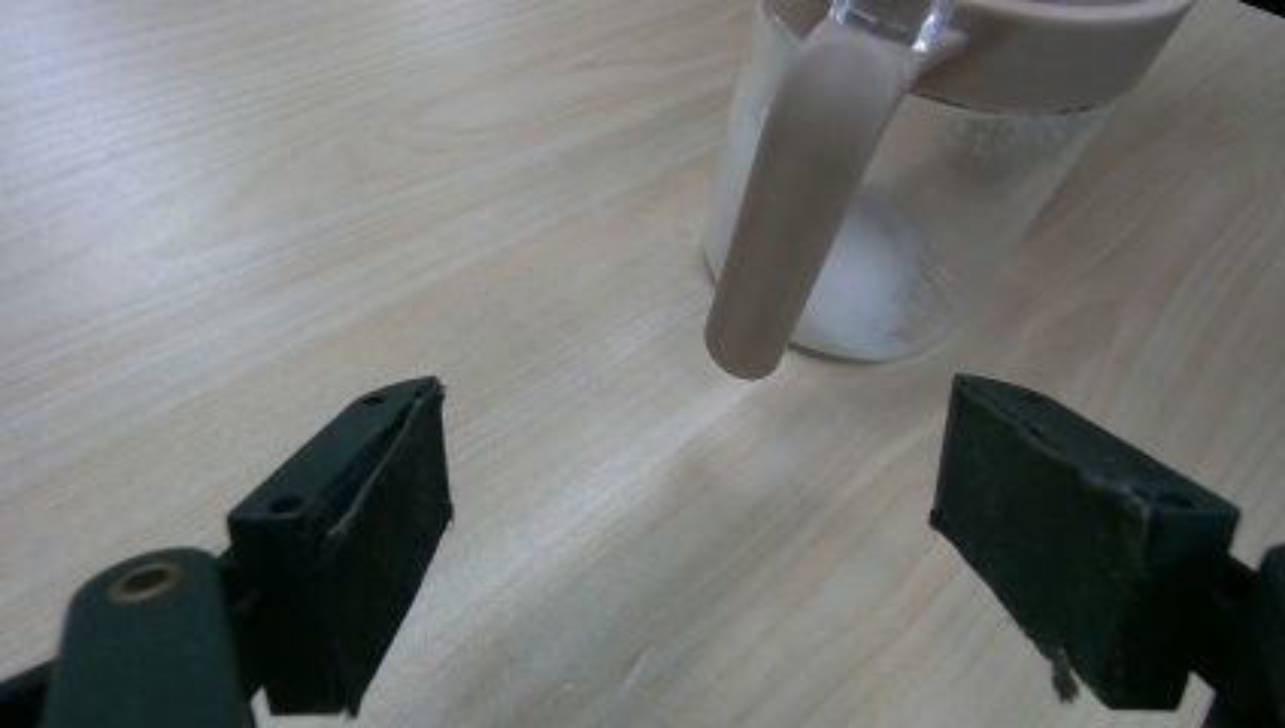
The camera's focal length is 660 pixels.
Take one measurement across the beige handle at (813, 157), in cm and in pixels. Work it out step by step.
Actual span ≈ 6.5 cm
Endpoints: (709, 354), (877, 38)
Apparent span = sqrt((877 - 709)^2 + (354 - 38)^2) = 358 px
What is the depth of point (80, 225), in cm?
18.2
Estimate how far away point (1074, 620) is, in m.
0.071
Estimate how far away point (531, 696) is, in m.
0.121
